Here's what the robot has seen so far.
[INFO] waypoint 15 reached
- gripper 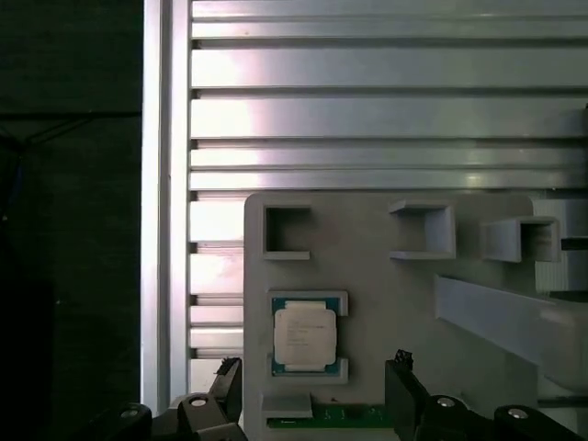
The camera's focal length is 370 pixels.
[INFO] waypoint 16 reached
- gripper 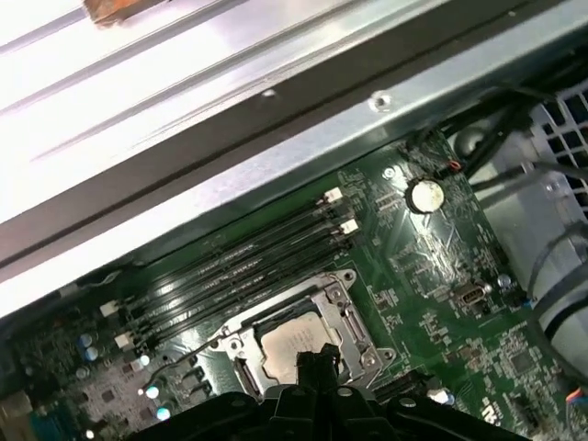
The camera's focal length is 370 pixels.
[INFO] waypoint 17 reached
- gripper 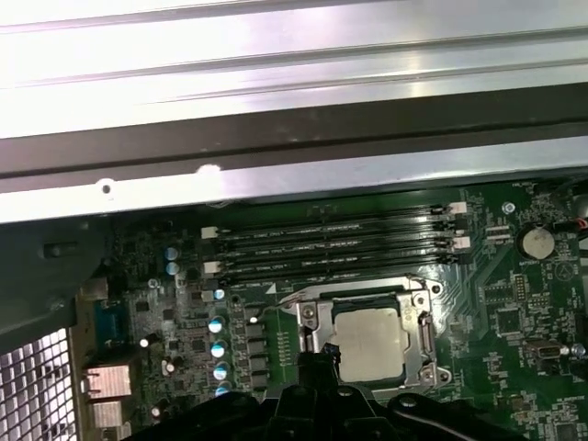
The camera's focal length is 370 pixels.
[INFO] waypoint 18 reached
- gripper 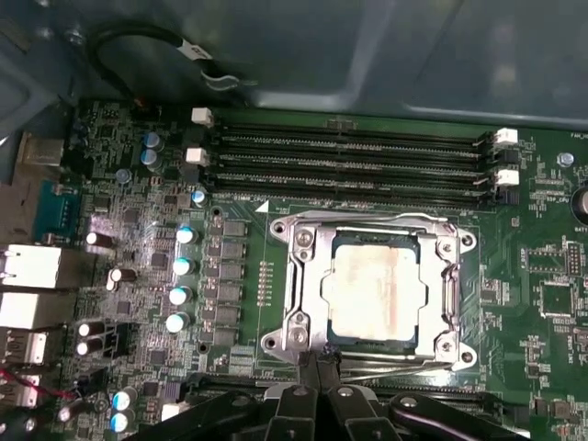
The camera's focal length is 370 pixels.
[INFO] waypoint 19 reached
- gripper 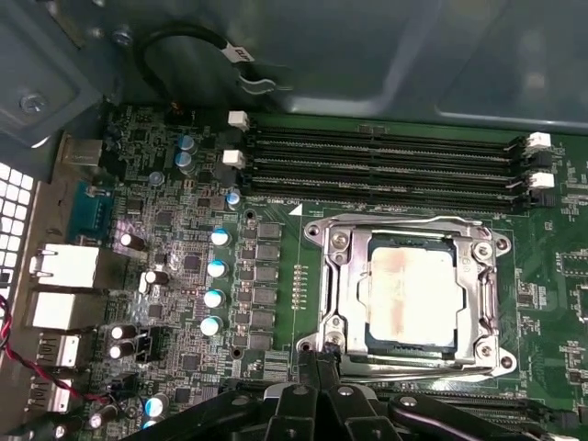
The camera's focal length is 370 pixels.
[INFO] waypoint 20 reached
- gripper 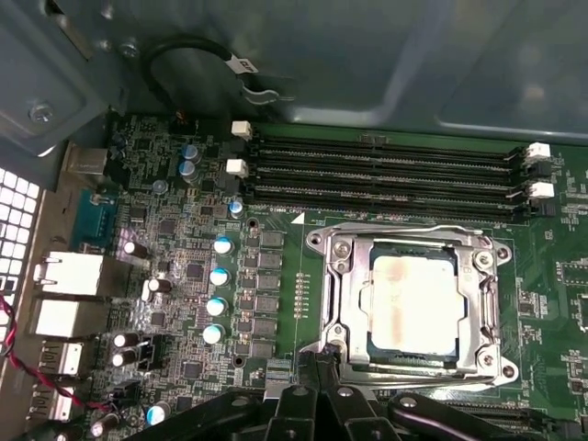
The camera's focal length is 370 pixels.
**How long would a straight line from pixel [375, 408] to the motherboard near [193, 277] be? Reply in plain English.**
A string stretched from pixel [375, 408] to the motherboard near [193, 277] would measure 0.109 metres.

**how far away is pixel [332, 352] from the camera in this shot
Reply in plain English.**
The estimated depth of pixel [332, 352] from the camera is 0.160 metres.

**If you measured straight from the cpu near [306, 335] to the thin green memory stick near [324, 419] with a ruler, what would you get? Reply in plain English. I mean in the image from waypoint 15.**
The cpu near [306, 335] and the thin green memory stick near [324, 419] are 0.057 metres apart.

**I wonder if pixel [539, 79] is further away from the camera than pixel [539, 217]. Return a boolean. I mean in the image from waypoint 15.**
True

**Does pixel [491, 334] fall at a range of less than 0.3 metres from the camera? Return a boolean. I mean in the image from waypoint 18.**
True

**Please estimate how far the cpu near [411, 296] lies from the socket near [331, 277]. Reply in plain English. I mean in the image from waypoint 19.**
The cpu near [411, 296] and the socket near [331, 277] are 0.038 metres apart.

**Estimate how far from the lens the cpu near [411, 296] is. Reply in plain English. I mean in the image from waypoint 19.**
The cpu near [411, 296] sits 0.169 metres from the camera.

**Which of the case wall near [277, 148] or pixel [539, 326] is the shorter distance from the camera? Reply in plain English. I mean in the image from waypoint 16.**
Looking at the case wall near [277, 148] and pixel [539, 326], the camera sits closer to the case wall near [277, 148].

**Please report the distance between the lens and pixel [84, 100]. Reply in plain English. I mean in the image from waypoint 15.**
Pixel [84, 100] appears at a camera distance of 1.139 metres.

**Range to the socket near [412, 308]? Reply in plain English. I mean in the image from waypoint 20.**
From the look of it, the socket near [412, 308] is 0.169 metres from the camera.

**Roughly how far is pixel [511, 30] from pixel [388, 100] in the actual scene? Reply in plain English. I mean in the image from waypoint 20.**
The 3D distance between pixel [511, 30] and pixel [388, 100] comes to 0.059 metres.

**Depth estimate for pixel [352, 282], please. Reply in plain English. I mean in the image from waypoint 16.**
Pixel [352, 282] sits 0.231 metres from the camera.

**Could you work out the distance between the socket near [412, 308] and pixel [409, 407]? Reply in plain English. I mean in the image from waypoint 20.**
A straight line from the socket near [412, 308] to pixel [409, 407] would be 0.075 metres long.

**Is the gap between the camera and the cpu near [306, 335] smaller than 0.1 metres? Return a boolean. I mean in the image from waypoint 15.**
False

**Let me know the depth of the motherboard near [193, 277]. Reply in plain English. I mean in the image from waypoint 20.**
Along the camera's viewing axis, the motherboard near [193, 277] is 0.179 metres out.

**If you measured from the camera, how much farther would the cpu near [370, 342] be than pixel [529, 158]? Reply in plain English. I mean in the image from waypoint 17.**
From the camera, the cpu near [370, 342] is more distant than pixel [529, 158] by 0.141 metres.

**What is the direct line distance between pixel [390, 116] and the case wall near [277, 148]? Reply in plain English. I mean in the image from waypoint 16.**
Going straight from pixel [390, 116] to the case wall near [277, 148] covers 0.026 metres.

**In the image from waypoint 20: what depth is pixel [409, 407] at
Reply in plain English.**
Pixel [409, 407] appears at a camera distance of 0.099 metres.

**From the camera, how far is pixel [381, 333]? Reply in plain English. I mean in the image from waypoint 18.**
From the lens, pixel [381, 333] is about 0.169 metres away.

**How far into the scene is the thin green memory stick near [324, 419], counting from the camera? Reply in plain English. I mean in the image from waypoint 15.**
The range from the camera to the thin green memory stick near [324, 419] is 0.246 metres.

